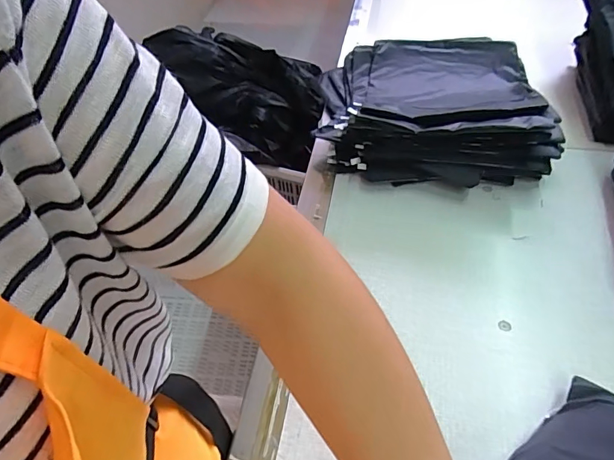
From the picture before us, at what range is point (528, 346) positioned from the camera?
1.709 feet

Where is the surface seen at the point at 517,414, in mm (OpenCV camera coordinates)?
(215, 188, 466)

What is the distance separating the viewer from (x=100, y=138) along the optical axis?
0.610ft

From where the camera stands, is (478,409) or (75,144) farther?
(478,409)

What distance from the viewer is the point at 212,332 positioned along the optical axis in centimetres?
73.1

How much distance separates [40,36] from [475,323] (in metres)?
0.518

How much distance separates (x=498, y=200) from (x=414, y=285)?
0.223 metres

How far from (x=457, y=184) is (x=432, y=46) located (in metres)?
0.376

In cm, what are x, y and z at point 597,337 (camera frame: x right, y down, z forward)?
(33.5, 12.4, 52.9)

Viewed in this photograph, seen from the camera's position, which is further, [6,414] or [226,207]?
[226,207]

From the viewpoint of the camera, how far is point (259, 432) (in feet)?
1.556

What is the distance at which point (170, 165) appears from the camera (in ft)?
0.668

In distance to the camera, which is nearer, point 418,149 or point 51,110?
point 51,110

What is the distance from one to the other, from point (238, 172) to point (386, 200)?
492 millimetres

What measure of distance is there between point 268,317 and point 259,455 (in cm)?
26.8

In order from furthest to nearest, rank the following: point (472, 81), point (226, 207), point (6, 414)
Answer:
1. point (472, 81)
2. point (226, 207)
3. point (6, 414)

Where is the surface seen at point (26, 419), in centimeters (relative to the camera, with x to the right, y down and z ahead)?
(-11.0, 7.4, 17.3)

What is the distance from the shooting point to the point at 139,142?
0.641 ft

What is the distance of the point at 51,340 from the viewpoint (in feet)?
0.599

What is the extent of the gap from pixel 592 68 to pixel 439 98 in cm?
30.7

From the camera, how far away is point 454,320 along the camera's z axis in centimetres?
54.7

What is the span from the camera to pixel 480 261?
0.603 metres

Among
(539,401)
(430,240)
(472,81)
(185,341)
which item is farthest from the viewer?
(472,81)
